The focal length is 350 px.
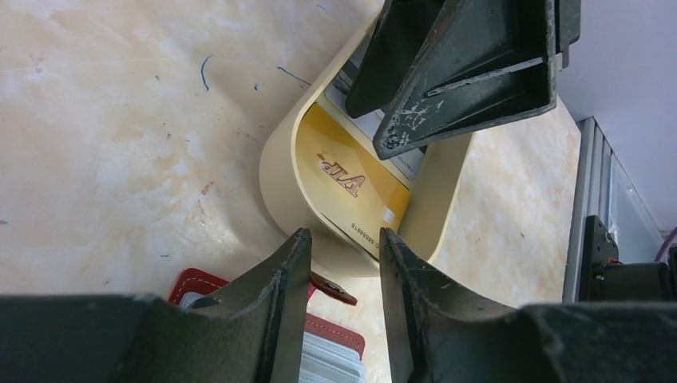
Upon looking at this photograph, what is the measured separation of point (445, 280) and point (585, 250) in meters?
0.41

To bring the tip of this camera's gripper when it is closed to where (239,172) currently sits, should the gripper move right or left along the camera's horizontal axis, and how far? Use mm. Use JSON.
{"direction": "left", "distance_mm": 53}

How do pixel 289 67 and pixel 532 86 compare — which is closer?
pixel 532 86

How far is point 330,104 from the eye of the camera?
0.20 meters

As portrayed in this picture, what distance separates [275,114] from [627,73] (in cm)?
56.9

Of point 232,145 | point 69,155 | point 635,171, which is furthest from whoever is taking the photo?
point 635,171

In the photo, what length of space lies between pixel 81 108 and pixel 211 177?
2.25 inches

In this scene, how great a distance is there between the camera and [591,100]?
553mm

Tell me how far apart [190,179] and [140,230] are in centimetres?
3.1

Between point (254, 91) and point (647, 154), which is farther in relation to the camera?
point (647, 154)

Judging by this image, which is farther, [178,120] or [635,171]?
[635,171]

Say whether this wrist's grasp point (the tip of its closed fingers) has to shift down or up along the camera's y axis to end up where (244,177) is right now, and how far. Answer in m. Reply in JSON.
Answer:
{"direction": "up", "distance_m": 0.026}

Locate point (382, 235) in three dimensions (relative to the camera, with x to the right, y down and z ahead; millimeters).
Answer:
(15, 17, 134)

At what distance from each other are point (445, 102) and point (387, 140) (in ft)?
0.10

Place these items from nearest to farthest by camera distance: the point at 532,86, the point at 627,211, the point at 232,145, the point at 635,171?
the point at 532,86 → the point at 232,145 → the point at 627,211 → the point at 635,171

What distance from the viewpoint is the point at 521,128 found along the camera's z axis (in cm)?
39.0

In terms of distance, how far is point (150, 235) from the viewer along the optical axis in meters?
0.14

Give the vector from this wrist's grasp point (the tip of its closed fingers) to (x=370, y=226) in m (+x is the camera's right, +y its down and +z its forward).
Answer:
(0.015, 0.001, 0.049)

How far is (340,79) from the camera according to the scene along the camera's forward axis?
21.6 cm

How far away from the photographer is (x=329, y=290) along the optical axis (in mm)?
172

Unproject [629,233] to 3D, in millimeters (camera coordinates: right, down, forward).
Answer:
(442, 65, 528)

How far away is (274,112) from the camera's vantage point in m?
0.19

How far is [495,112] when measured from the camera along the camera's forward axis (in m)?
0.16

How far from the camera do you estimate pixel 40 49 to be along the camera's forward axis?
134 millimetres

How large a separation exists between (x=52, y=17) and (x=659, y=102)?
702mm

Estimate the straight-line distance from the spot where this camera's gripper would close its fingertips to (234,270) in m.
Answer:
0.06

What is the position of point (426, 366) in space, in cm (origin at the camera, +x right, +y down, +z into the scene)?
(1.5, 3.2, 6.3)
